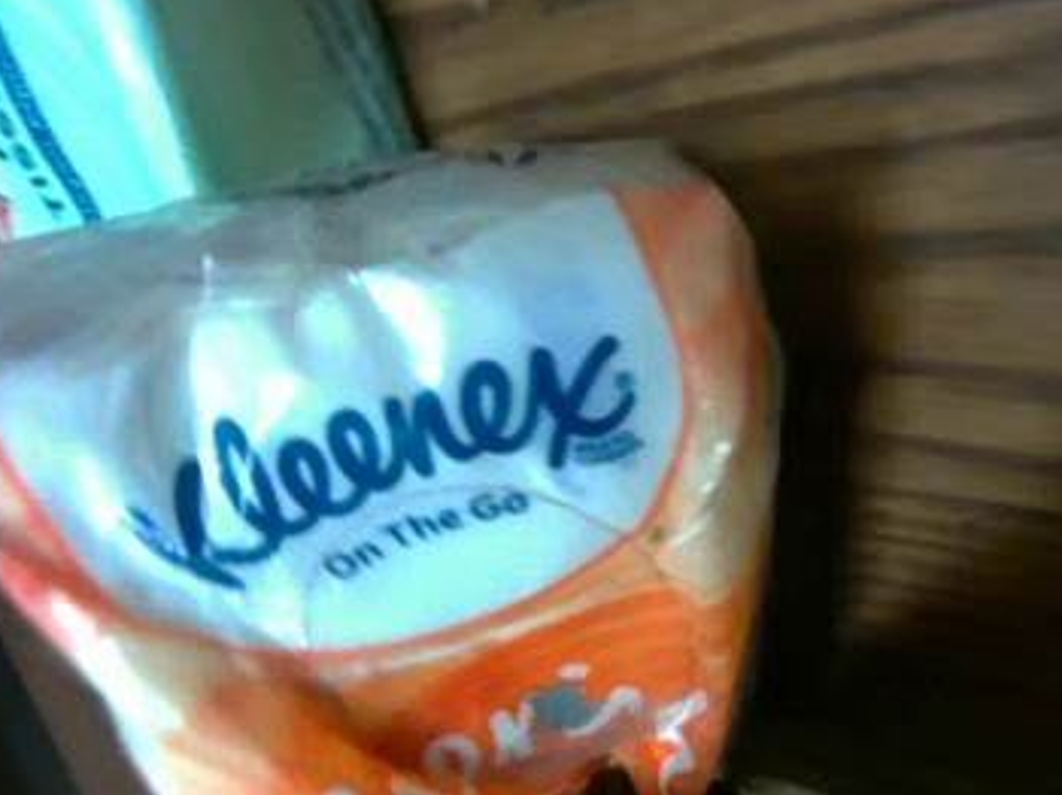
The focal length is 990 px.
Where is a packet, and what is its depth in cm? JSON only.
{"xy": [329, 429], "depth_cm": 6.4}
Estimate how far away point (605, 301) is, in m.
0.062
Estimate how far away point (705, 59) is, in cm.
7.5
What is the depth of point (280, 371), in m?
0.063
